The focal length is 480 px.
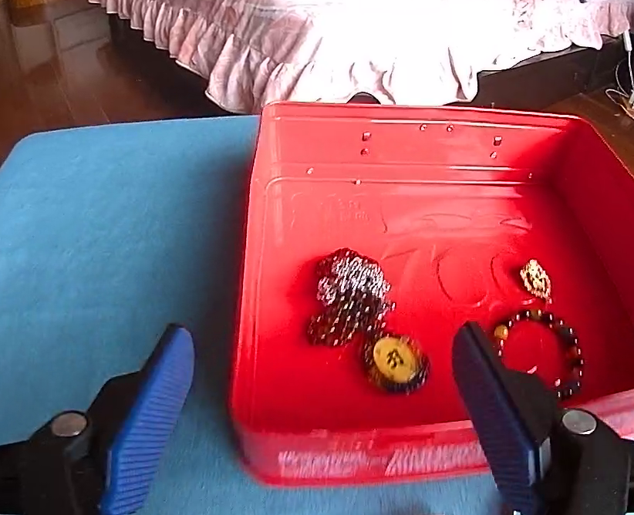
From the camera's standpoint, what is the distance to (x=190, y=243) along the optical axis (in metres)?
0.306

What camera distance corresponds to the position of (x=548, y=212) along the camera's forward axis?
0.343 meters

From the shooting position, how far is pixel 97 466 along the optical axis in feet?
0.228

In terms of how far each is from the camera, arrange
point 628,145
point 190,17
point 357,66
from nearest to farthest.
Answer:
point 357,66 → point 190,17 → point 628,145

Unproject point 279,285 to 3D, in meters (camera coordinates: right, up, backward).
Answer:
(-0.022, -0.017, -0.284)

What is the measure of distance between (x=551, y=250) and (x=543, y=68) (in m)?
1.306

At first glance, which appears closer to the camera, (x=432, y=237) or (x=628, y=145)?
(x=432, y=237)

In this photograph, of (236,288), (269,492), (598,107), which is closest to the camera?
(269,492)

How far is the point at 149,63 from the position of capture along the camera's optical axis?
1743 millimetres

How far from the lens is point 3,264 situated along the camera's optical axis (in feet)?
0.921

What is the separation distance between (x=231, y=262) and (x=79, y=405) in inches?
5.12

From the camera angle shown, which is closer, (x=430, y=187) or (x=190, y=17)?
(x=430, y=187)

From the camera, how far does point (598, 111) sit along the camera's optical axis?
5.218ft

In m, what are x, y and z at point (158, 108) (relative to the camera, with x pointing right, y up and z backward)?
(-0.547, 0.501, -1.504)

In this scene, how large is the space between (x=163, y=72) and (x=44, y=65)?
0.708m

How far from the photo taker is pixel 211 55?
1075 millimetres

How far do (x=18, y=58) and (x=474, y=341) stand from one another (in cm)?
248.8

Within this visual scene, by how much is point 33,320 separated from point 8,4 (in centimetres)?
352.4

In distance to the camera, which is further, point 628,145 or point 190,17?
point 628,145

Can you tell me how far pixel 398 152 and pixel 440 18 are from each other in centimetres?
82.3

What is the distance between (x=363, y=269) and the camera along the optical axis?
26.7 cm

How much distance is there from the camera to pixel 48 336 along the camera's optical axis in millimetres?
247

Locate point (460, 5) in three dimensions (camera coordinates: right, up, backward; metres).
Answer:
(0.354, 0.610, -1.007)
